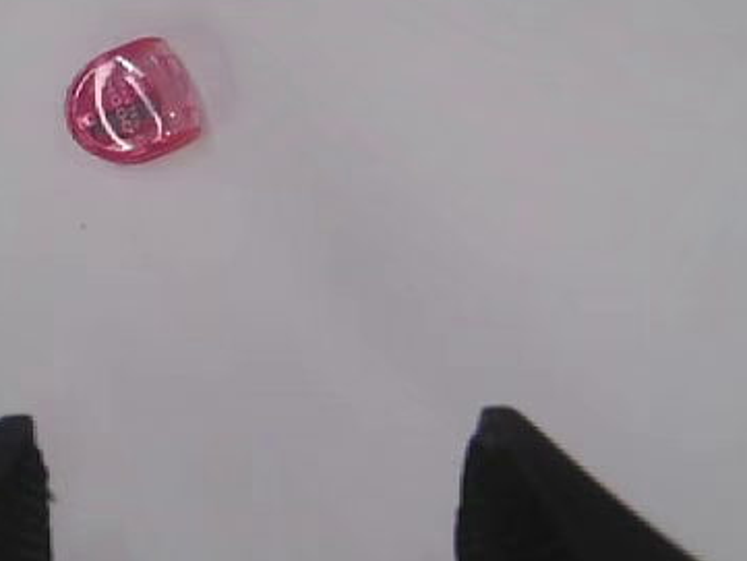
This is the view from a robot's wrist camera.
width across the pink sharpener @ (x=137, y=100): 4.2 centimeters
